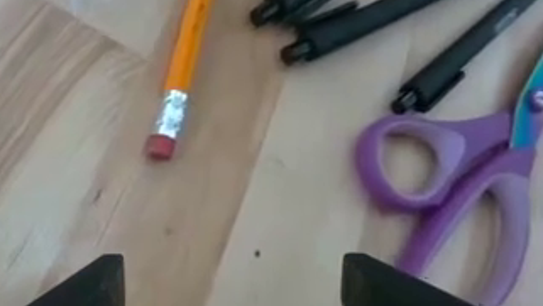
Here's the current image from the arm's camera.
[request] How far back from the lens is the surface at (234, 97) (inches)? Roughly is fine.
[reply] roughly 7 in
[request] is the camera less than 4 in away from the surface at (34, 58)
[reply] no
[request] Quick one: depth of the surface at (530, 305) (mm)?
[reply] roughly 221 mm
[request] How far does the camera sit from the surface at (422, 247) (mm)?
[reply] roughly 190 mm
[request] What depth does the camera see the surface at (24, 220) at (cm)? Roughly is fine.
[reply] roughly 13 cm
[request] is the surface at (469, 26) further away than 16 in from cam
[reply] no
